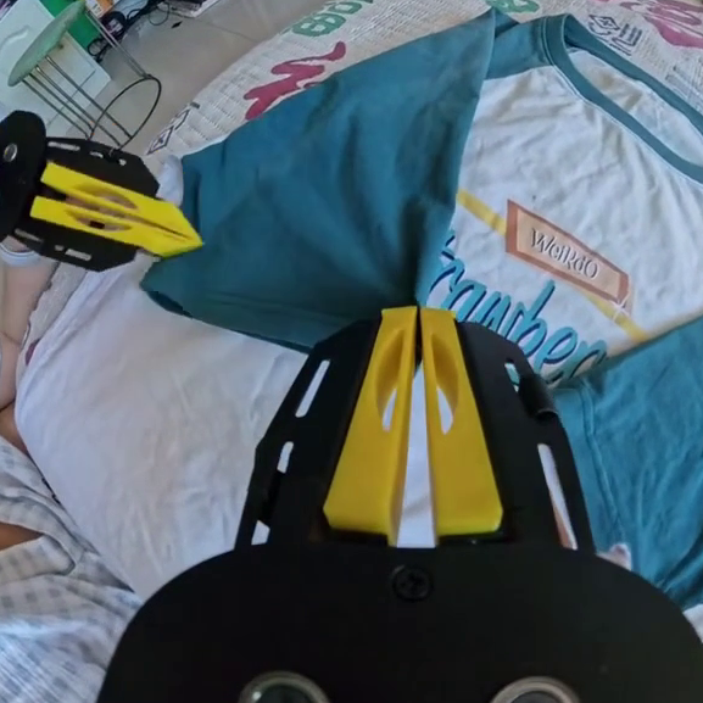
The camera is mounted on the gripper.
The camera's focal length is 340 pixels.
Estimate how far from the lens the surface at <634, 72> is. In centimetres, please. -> around 16.4 cm
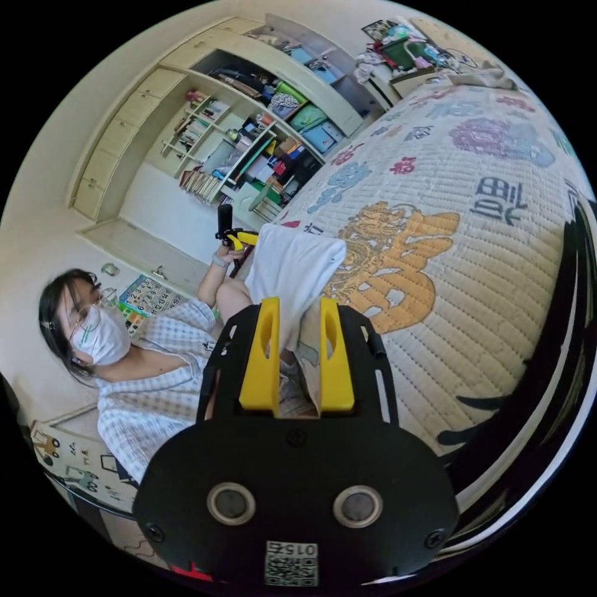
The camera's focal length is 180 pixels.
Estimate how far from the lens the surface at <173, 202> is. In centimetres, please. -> around 186.2 cm
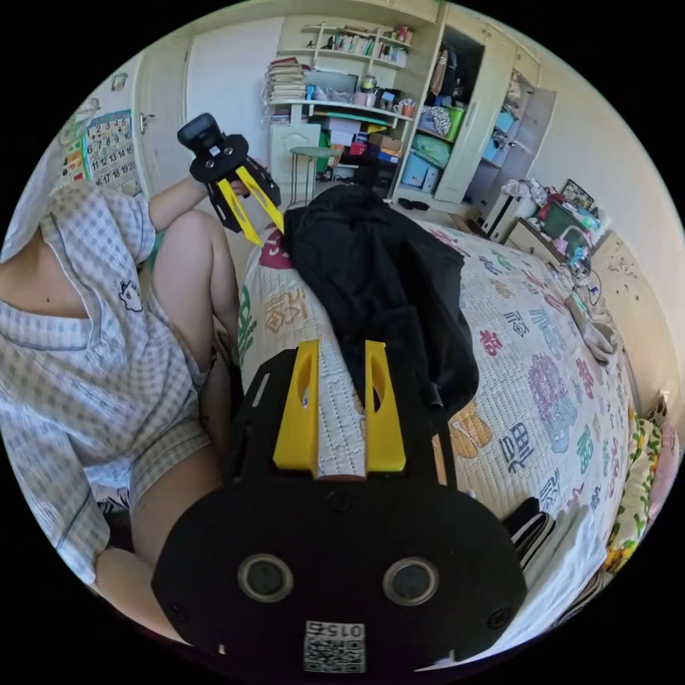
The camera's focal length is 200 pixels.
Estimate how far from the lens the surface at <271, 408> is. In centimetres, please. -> around 7.6 cm
